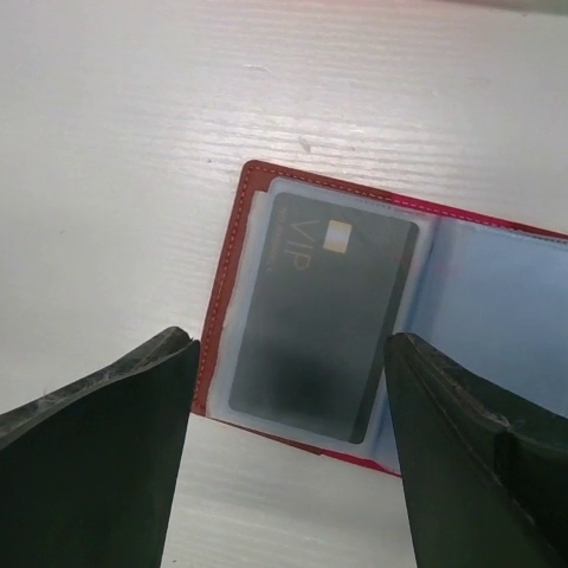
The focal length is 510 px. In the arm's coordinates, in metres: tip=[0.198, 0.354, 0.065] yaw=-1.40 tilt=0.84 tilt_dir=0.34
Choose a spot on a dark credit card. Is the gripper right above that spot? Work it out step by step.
Dark credit card: pixel (337, 249)
Where the gripper would land: (313, 324)
Gap right in the picture ≈ 0.009 m
Gap up in the picture ≈ 0.029 m
Picture right, in the arm's axes = (cos(yaw), sin(yaw)) = (cos(-1.40), sin(-1.40)) = (0.170, -0.985)
Picture up, in the arm's axes = (-sin(yaw), cos(yaw)) = (0.985, 0.170)
Move = gap right × picture right + gap up × picture up = 0.009 × (0.170, -0.985) + 0.029 × (0.985, 0.170) = (0.030, -0.004) m
New position = tip + move = (0.198, 0.354) + (0.030, -0.004) = (0.228, 0.350) m
Distance to move = √(0.030² + (-0.004)²) = 0.030 m
Lined up (within 0.02 m)? 0.030 ≥ 0.02, so no
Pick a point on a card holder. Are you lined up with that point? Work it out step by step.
Card holder: pixel (540, 302)
Where the gripper would land: (313, 324)
Gap right in the picture ≈ 0.081 m
Gap up in the picture ≈ 0.010 m
Picture right, in the arm's axes = (cos(yaw), sin(yaw)) = (cos(-1.40), sin(-1.40)) = (0.170, -0.985)
Picture up, in the arm's axes = (-sin(yaw), cos(yaw)) = (0.985, 0.170)
Move = gap right × picture right + gap up × picture up = 0.081 × (0.170, -0.985) + 0.010 × (0.985, 0.170) = (0.024, -0.078) m
New position = tip + move = (0.198, 0.354) + (0.024, -0.078) = (0.222, 0.276) m
Distance to move = √(0.024² + (-0.078)²) = 0.082 m
Lined up (within 0.02 m)? 0.082 ≥ 0.02, so no
